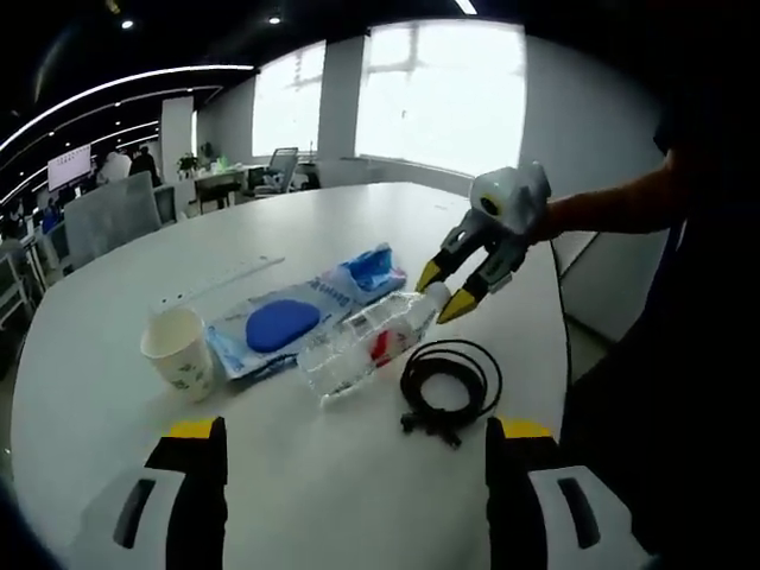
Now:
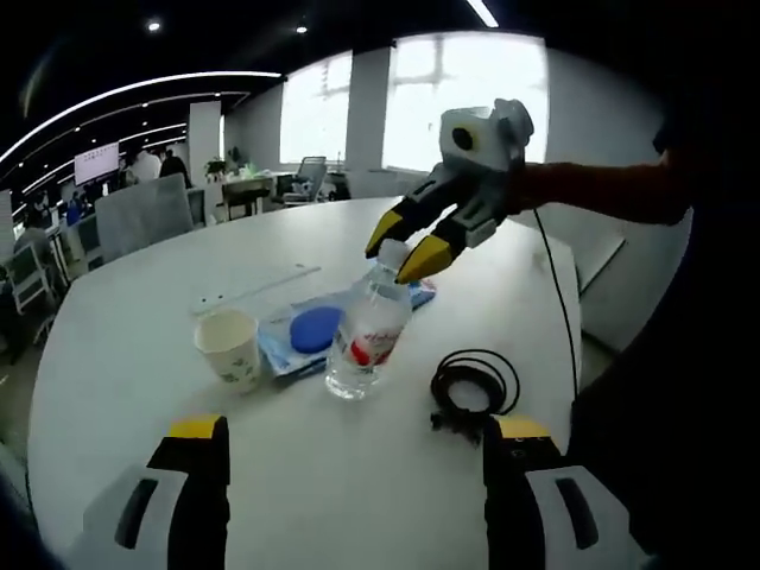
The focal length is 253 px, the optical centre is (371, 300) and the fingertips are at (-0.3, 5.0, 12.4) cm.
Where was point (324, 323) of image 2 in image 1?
[282, 318]
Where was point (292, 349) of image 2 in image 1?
[248, 349]
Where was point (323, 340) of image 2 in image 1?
[280, 337]
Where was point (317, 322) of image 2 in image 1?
[275, 317]
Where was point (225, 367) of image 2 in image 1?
[173, 373]
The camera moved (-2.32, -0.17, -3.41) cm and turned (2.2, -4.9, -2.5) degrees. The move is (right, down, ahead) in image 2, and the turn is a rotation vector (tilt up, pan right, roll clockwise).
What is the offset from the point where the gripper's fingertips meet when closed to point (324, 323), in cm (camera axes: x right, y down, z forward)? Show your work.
Match in image 1: (282, 318)
Lens distortion: too large to triangulate
Depth by eye ~ 36.5 cm
Right of the camera = (x - centre x) * depth / focal length = (324 - 371) * 36.5 / 253 = -6.8 cm
Down from the camera = (y - centre y) * depth / focal length = (323 - 300) * 36.5 / 253 = 3.3 cm
From the fingertips = (right, down, depth) - fingertips = (-6.8, 3.3, 36.5) - (-0.3, 5.0, 12.4) = (-6.5, -1.7, 24.1) cm
Would the fingertips close on that exact spot? no
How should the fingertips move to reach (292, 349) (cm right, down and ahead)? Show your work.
Match in image 1: (248, 349)
Lens distortion: too large to triangulate
Depth by eye ~ 31.5 cm
Right of the camera ~ -10.3 cm
Down from the camera ~ 6.4 cm
From the fingertips = (right, down, depth) - fingertips = (-10.3, 6.4, 31.5) - (-0.3, 5.0, 12.4) = (-10.0, 1.4, 19.1) cm
Would the fingertips close on that exact spot? no
